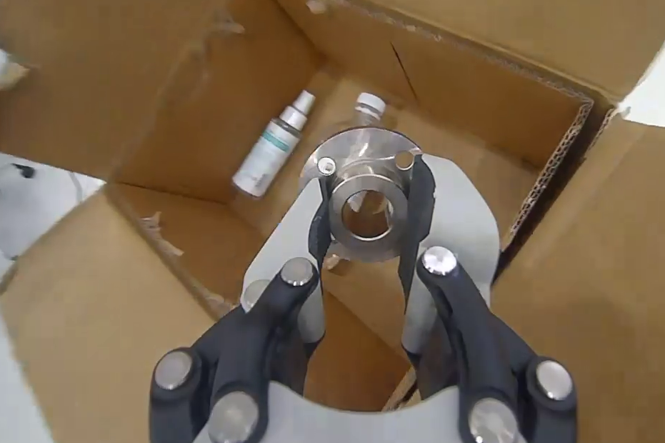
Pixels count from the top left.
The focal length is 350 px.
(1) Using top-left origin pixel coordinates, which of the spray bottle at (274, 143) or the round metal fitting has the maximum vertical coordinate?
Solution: the round metal fitting
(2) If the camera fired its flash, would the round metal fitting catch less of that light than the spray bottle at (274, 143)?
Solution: no
